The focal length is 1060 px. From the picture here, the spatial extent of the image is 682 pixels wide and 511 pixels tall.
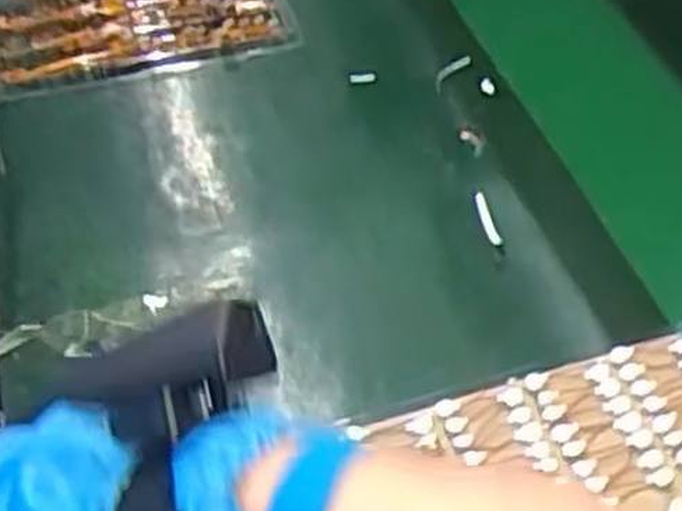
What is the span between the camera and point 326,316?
0.721 meters

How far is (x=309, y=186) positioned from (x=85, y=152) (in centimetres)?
16.7

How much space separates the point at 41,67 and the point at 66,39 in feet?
0.146

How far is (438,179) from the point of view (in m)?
0.756

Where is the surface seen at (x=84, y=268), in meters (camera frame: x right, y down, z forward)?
(-0.171, 0.009, 0.713)

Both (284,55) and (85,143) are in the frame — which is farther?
(284,55)

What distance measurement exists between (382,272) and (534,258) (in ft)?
0.346

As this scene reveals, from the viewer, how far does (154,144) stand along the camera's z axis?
2.551ft

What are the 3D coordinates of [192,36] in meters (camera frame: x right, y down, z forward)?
(-0.123, -0.182, 0.887)

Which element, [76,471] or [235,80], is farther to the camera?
[235,80]

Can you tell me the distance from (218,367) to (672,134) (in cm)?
123.9

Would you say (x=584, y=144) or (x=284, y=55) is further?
(x=584, y=144)

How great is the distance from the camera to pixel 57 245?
28.83 inches

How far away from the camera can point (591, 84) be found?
1.430 meters

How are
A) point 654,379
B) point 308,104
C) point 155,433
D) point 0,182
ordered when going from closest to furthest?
1. point 155,433
2. point 654,379
3. point 0,182
4. point 308,104

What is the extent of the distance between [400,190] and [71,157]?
243mm

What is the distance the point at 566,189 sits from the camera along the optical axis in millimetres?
720

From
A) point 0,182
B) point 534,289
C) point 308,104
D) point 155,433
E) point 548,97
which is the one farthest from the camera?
point 548,97

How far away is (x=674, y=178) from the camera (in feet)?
4.929

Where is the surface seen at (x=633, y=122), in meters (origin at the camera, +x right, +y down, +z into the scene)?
(0.406, -0.185, 1.453)

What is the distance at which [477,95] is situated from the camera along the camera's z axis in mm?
815

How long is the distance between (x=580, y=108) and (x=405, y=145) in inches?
29.42

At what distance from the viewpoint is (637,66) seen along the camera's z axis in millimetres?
1404
